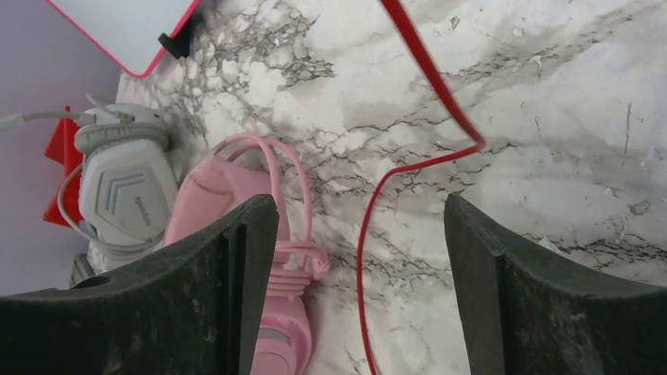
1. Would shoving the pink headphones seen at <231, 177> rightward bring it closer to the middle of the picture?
yes
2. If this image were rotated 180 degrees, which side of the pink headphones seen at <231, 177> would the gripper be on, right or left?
left
